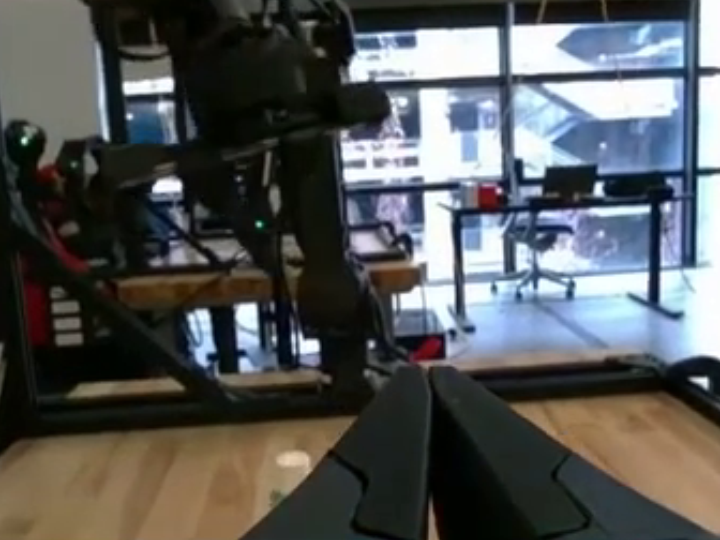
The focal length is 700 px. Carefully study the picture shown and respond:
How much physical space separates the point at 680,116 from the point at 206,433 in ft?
15.087

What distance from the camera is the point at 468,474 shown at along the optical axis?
77mm

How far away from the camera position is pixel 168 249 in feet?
6.627

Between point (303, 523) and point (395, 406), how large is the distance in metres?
0.030

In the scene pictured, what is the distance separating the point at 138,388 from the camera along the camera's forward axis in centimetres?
84.3

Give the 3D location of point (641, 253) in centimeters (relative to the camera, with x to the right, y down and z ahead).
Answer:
(177.9, -10.1, 437.9)

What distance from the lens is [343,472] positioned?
0.232 ft

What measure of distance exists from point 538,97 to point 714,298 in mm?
1647

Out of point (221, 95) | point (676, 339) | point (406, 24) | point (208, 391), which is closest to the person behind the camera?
point (221, 95)

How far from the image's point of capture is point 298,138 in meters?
0.462

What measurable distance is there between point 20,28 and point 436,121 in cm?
238.9

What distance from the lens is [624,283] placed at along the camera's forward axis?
4362 millimetres

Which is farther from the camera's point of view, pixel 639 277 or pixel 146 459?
pixel 639 277

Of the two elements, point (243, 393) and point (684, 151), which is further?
point (684, 151)

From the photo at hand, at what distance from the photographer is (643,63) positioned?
449.3 cm

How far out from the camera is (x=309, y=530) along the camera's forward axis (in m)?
0.060

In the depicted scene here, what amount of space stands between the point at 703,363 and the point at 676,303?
11.901 ft

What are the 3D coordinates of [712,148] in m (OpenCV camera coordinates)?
(2.338, -0.803, 4.593)

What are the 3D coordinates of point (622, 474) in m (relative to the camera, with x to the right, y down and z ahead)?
(0.227, 0.177, 0.596)

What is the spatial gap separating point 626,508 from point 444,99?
14.920 ft

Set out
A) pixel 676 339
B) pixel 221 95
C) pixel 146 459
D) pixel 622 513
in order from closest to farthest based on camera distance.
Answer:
pixel 622 513 → pixel 221 95 → pixel 146 459 → pixel 676 339

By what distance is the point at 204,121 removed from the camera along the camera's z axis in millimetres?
431

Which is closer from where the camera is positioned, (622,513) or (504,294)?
(622,513)
